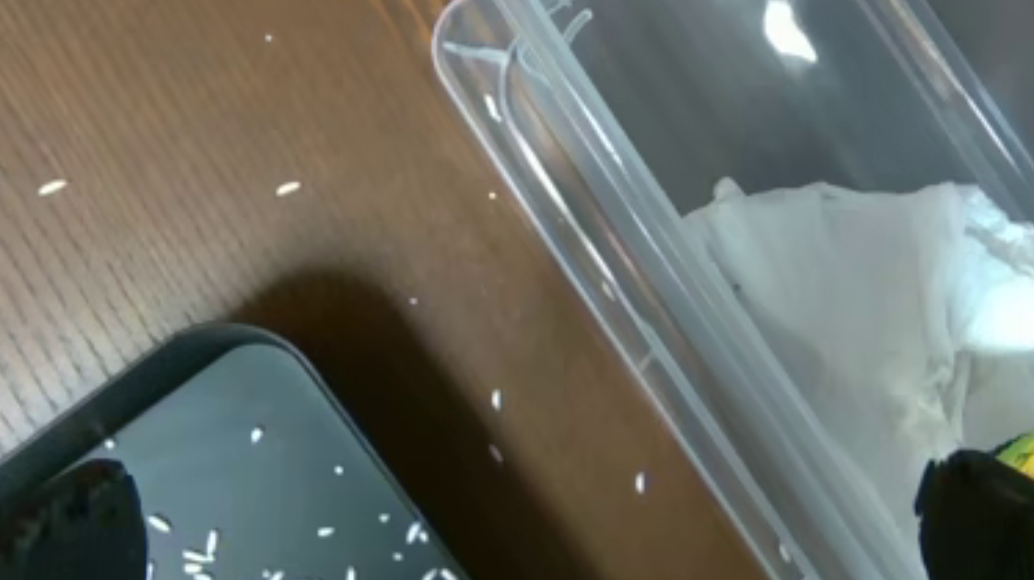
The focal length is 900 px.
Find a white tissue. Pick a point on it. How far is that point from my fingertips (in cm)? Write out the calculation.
Where the fingertips would meet: at (516, 504), depth ≈ 9.5 cm
White tissue: at (902, 294), depth ≈ 25.2 cm
Ahead = object depth − fingertip depth = 25.2 − 9.5 = 15.7 cm
Right of the fingertips ≈ 10.7 cm
Down from the fingertips ≈ -0.3 cm
Total distance = √(ahead² + right² + down²) = √(15.7² + 10.7² + (-0.3)²) = 19.0 cm
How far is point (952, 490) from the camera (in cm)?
9.0
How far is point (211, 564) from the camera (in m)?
0.253
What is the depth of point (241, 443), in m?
0.257
